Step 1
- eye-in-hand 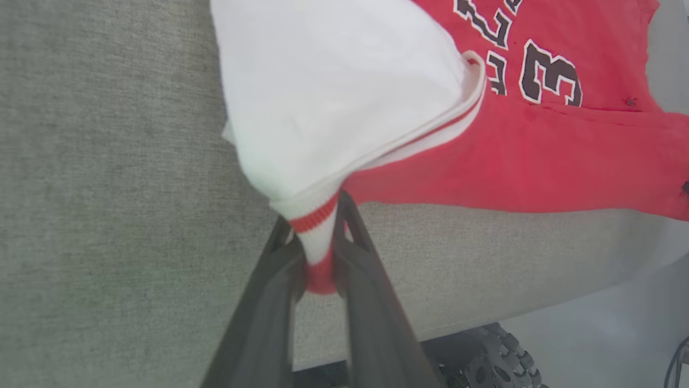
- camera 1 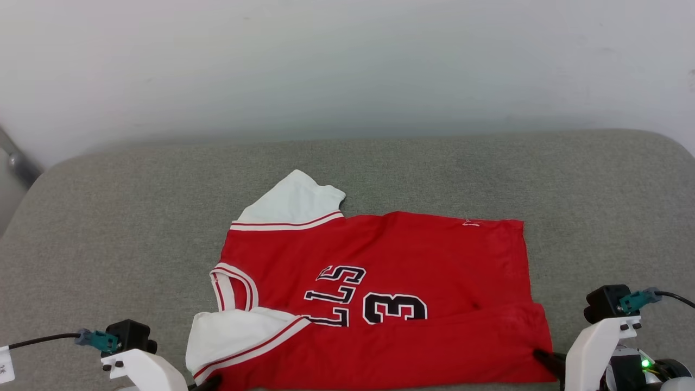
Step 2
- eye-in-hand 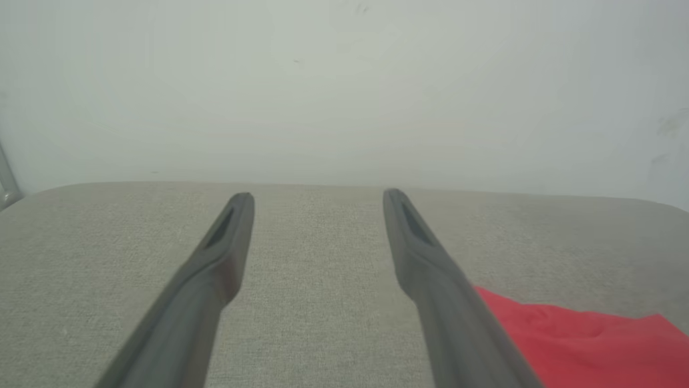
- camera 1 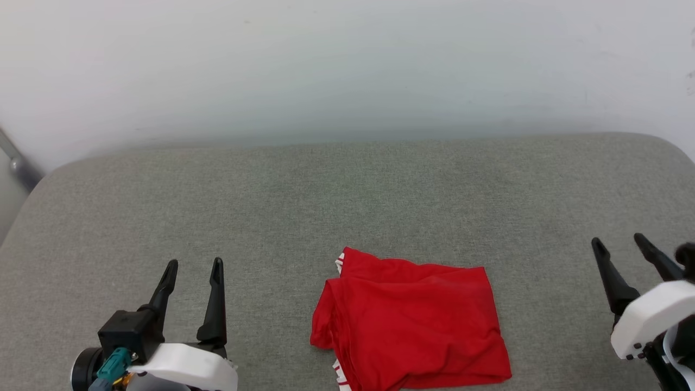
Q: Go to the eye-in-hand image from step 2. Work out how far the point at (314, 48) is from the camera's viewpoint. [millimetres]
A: 556 mm from the camera.
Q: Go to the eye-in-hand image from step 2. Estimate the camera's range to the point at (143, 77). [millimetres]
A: 552 mm from the camera.
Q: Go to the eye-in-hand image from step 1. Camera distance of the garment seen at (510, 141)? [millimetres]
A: The depth is 212 mm.
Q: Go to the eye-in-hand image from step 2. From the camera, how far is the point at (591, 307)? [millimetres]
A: Approximately 328 mm.
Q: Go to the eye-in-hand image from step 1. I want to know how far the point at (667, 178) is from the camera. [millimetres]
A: 282 mm, roughly.
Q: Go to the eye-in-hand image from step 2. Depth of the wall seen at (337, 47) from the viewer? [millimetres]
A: Roughly 559 mm from the viewpoint.
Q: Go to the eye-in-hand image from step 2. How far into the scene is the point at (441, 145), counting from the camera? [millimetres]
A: That's 677 mm.
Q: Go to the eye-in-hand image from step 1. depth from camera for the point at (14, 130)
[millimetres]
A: Maybe 107 mm.
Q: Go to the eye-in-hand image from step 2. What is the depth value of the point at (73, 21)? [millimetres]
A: Close to 493 mm.
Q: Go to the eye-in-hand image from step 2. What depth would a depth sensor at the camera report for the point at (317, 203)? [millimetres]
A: Around 457 mm.
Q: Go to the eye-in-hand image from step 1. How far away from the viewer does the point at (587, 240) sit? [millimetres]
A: 305 mm or so.
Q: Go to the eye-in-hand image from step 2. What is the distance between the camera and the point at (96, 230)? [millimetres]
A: About 365 mm from the camera.
